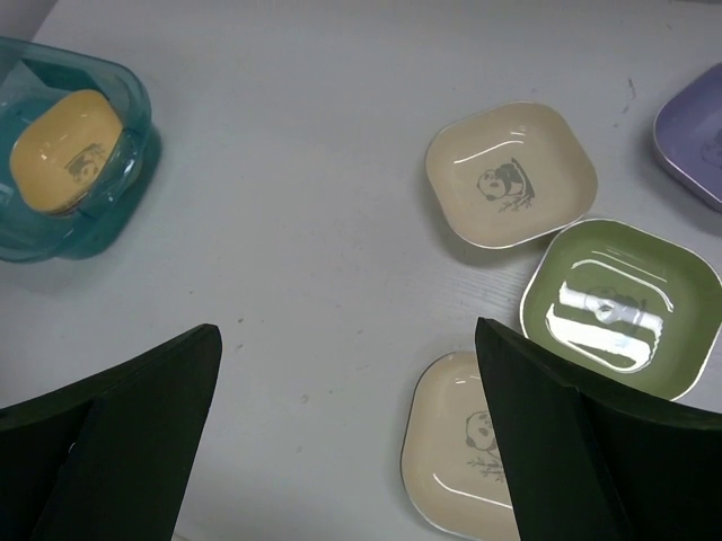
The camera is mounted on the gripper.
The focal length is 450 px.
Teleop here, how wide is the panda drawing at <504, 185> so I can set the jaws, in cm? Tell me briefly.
That'd be about 4.7 centimeters.
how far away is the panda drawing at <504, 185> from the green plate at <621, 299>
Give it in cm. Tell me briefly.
15.4 centimeters
